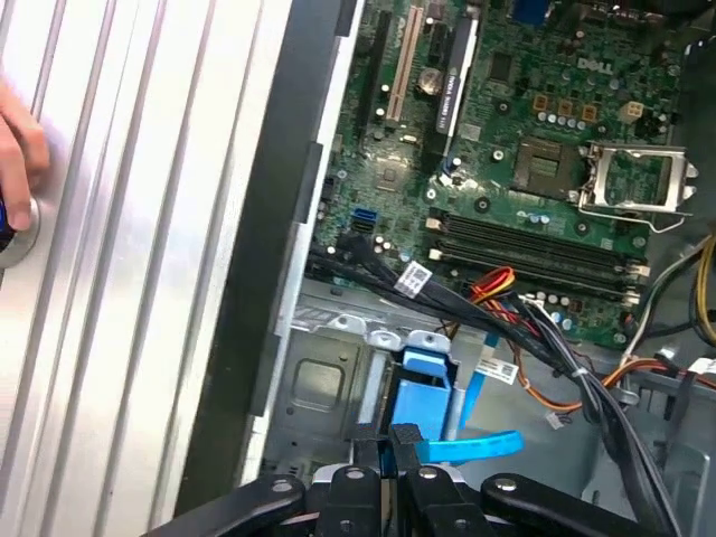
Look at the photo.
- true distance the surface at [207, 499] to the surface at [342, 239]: 0.173 m
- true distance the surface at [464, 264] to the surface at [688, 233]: 0.169 m
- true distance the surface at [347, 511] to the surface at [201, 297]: 0.276 m
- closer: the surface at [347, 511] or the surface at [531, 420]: the surface at [347, 511]
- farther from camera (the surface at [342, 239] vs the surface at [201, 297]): the surface at [201, 297]
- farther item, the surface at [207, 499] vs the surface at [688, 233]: the surface at [688, 233]
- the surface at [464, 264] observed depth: 0.309 m
